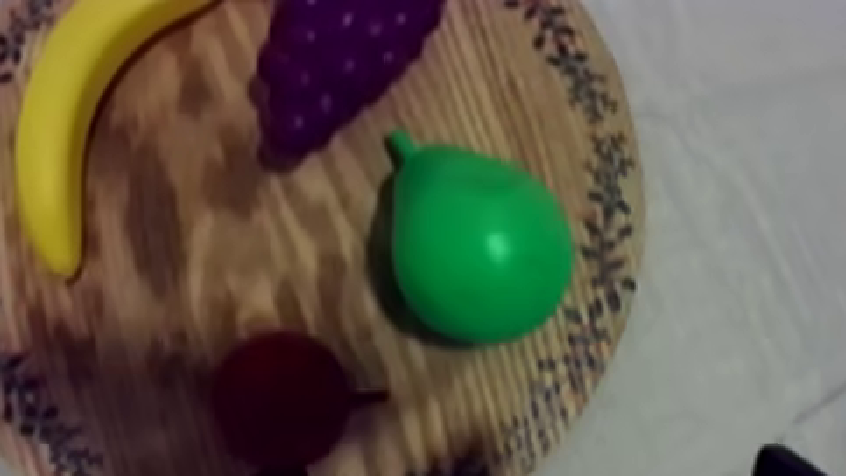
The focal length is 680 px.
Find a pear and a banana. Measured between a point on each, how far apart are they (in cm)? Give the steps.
Pear: pixel (470, 244), depth ≈ 22.8 cm
Banana: pixel (67, 121), depth ≈ 20.7 cm
Offset across the image ≈ 16.5 cm
Depth offset = 22.8 - 20.7 = 2.1 cm
Distance = sqrt(offset across the image^2 + depth offset^2) = sqrt(16.5^2 + 2.1^2) = 16.6 cm
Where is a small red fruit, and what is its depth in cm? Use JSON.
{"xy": [282, 398], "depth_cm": 22.3}
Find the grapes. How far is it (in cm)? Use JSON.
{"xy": [338, 62], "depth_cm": 23.4}
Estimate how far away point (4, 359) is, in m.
0.21
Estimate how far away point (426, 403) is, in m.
0.27
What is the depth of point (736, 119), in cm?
34.8
